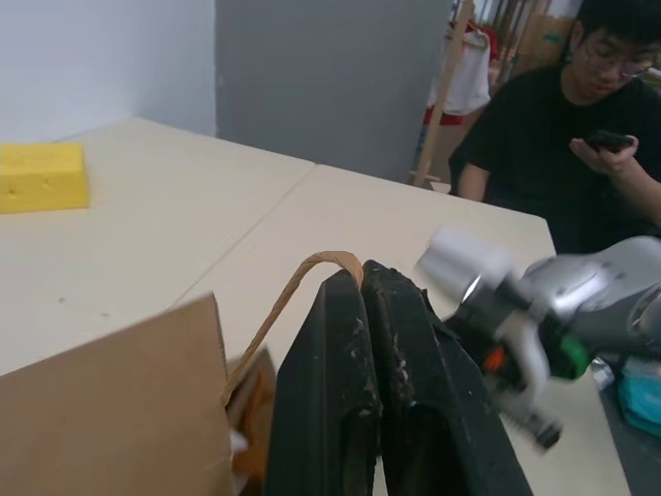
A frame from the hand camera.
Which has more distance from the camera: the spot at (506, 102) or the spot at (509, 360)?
spot at (506, 102)
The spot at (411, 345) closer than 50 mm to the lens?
No
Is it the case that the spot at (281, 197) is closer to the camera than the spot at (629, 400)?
Yes
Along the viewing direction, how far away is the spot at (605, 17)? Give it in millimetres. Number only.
812
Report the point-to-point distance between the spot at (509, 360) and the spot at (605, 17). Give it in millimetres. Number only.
922
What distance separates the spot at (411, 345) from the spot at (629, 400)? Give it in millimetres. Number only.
1381
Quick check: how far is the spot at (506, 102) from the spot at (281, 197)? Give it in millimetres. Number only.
636
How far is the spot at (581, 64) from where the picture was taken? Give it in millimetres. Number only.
848
